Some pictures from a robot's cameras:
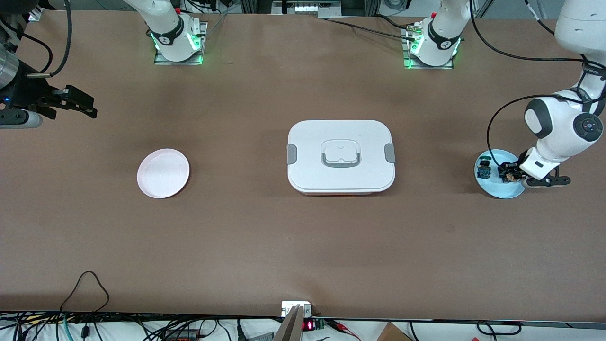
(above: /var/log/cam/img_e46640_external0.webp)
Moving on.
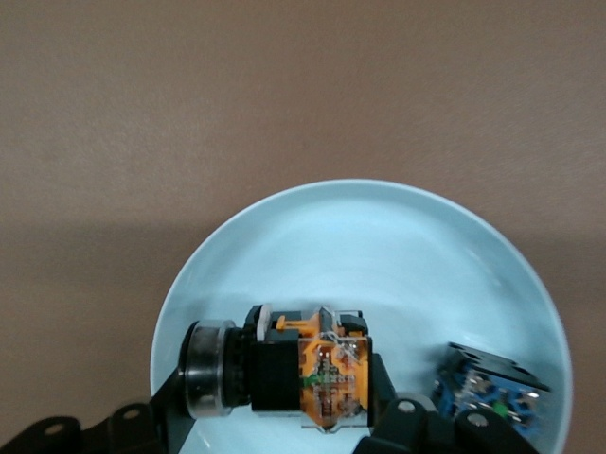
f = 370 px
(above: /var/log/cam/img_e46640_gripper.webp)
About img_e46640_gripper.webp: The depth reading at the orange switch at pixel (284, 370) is 125 mm.
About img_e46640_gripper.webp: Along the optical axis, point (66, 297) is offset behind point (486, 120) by 26 mm.
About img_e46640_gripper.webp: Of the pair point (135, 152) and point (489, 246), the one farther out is point (135, 152).
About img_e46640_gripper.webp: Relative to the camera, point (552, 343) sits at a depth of 155 mm.
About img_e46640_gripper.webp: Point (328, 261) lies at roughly 175 mm from the camera.
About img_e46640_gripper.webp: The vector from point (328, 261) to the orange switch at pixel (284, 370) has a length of 63 mm.
